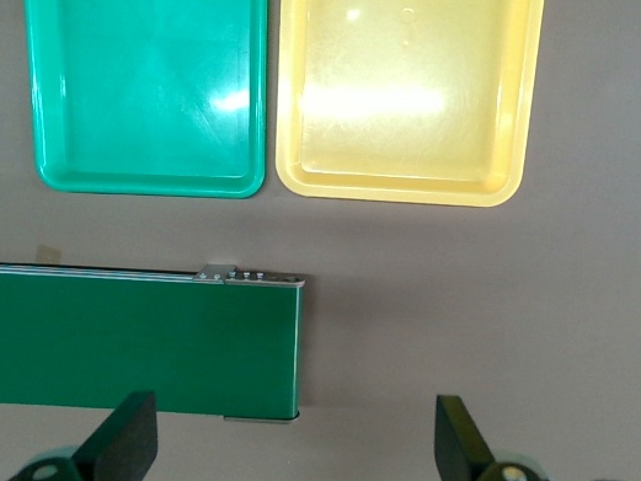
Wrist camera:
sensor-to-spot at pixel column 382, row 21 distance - 50 cm
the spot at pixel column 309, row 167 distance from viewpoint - 53 cm
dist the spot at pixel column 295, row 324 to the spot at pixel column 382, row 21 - 33 cm
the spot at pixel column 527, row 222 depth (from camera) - 54 cm
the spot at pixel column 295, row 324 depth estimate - 50 cm
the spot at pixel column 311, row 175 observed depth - 53 cm
